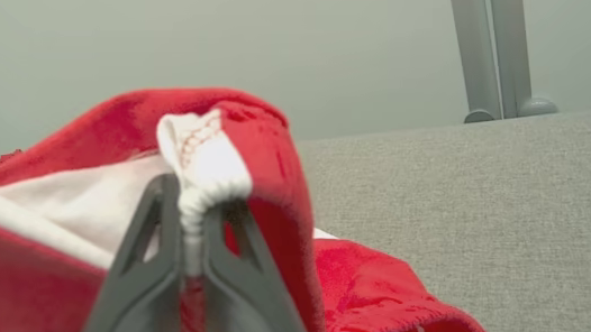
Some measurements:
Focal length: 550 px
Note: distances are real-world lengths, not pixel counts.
Euclidean the point at [478, 184]–the point at [471, 77] ... 16 in.
depth order the point at [224, 122] vs the point at [471, 77] - farther ... The point at [471, 77].
the point at [223, 252] depth from viewpoint ... 3 in.
the point at [164, 55] farther than the point at [424, 261] by ... 20 in.
the point at [109, 58] distance to camera ... 35 in.
the point at [478, 184] distance from lens ... 16 in.
Euclidean distance the point at [223, 252] to the point at [109, 58] ... 35 in.
